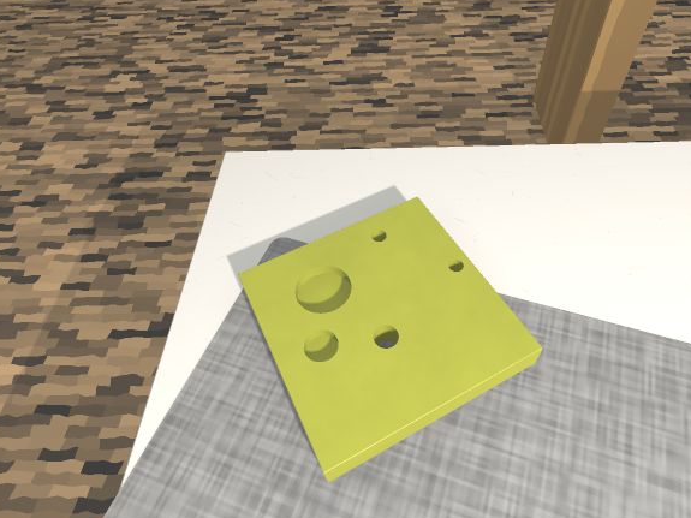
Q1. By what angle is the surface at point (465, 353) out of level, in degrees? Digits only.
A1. 0

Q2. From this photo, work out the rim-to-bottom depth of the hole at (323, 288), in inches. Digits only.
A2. 0.5

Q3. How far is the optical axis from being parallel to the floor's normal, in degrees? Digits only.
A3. 37

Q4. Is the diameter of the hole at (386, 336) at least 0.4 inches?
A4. yes

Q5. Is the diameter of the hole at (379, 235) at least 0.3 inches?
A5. yes

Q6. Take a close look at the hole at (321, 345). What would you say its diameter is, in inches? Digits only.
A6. 1.1

